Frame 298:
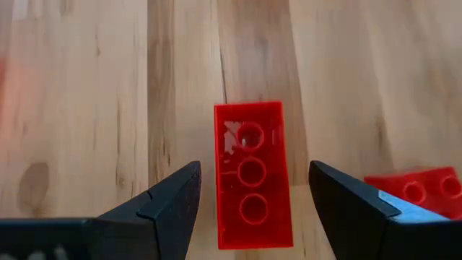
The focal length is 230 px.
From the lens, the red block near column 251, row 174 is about 0.10 m away.
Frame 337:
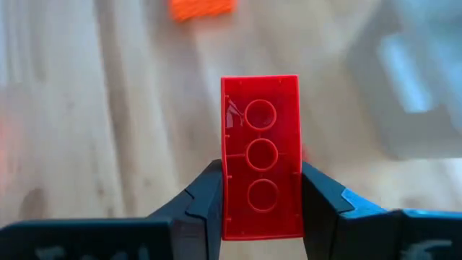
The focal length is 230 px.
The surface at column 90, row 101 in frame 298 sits 0.13 m from the camera.
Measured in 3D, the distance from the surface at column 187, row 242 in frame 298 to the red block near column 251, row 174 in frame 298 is 0.04 m.
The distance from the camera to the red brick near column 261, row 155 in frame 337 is 0.09 m.
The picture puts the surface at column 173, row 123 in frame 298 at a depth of 0.13 m.
